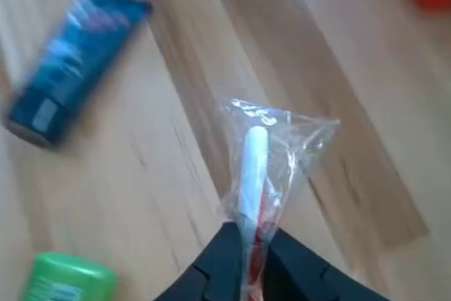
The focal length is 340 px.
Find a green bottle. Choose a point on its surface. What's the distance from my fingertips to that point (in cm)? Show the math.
Where the fingertips would meet: pixel (253, 234), depth ~ 10.9 cm
Green bottle: pixel (70, 282), depth ~ 14.5 cm
Forward = object depth - fingertip depth = 14.5 - 10.9 = 3.6 cm
Right of the fingertips ~ -7.5 cm
Down from the fingertips ~ 2.7 cm
Total distance = sqrt(forward**2 + right**2 + down**2) = sqrt(3.6**2 + (-7.5)**2 + 2.7**2) = 8.7 cm
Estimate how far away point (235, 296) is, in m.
0.063
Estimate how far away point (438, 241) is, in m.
0.159
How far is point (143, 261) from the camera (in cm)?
16.8
